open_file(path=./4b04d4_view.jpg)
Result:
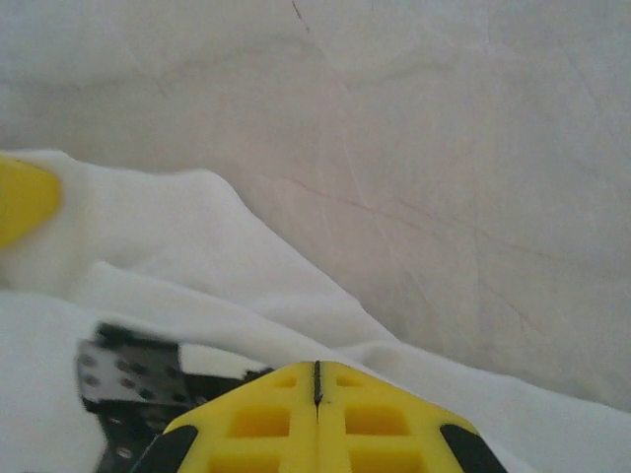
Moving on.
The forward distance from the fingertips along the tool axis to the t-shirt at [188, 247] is 58 mm.
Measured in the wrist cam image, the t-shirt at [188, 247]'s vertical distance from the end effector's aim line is 6 mm up.
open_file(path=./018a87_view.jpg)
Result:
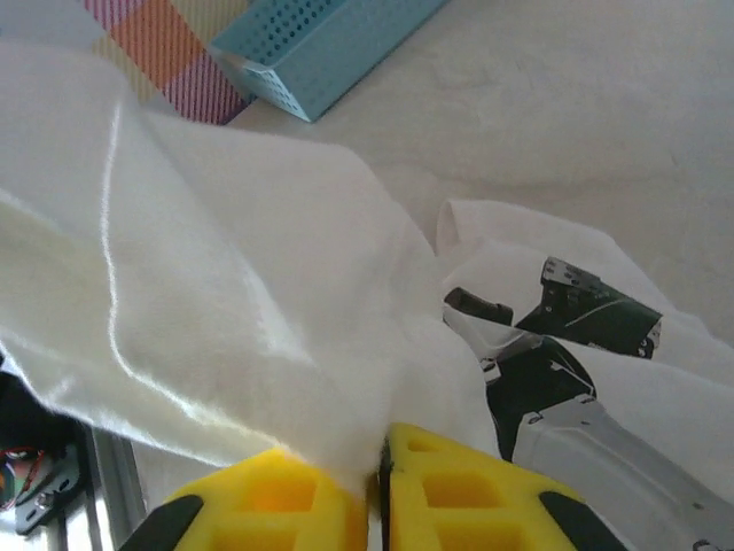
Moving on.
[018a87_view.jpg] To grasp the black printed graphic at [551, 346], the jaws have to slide right.
